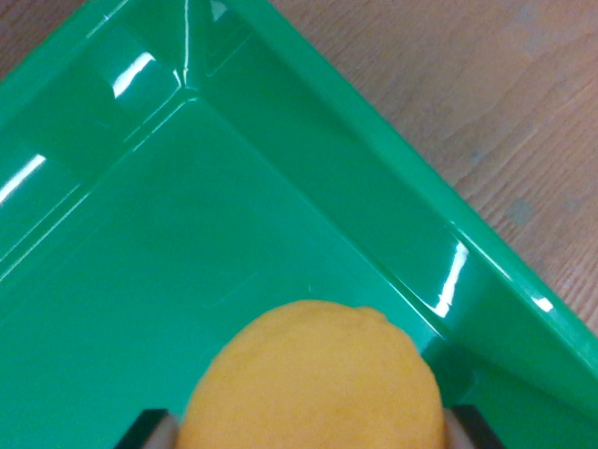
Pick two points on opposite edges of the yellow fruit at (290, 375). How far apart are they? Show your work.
True size ≈ 4.5 cm
Edges: (205, 375), (432, 375)
Apparent size = 432 - 205 = 227 px
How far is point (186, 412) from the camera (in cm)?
13.5
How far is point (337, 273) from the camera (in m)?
0.380
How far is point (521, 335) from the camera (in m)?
0.294
